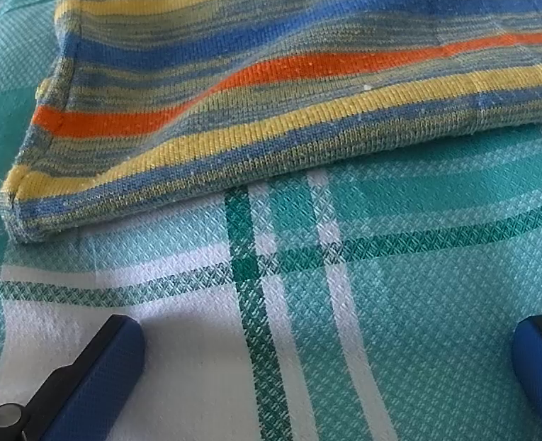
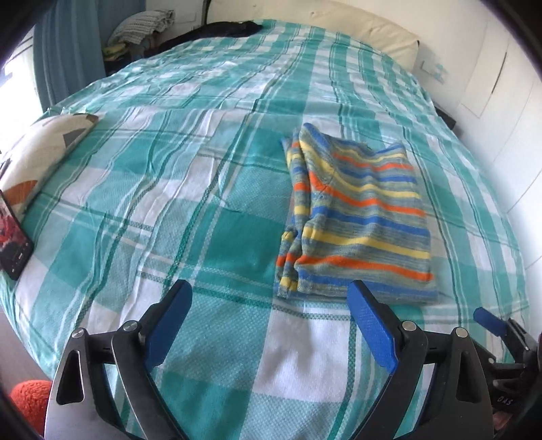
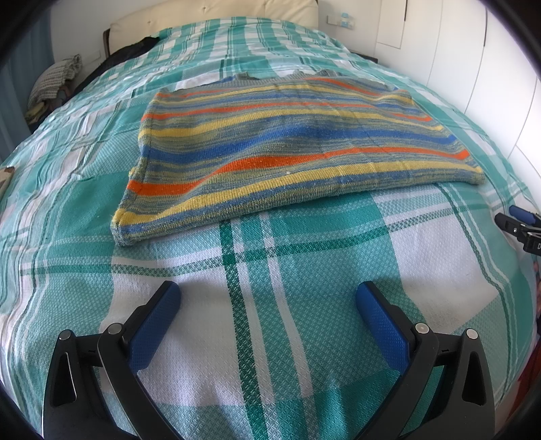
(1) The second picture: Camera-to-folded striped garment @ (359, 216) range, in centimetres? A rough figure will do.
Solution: About 21 cm.
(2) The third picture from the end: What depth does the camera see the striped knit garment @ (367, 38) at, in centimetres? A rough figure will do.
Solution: About 13 cm.
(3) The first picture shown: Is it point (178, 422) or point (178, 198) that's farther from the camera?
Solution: Point (178, 198).
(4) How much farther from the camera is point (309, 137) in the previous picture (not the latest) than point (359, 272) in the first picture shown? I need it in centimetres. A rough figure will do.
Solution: 16 cm.
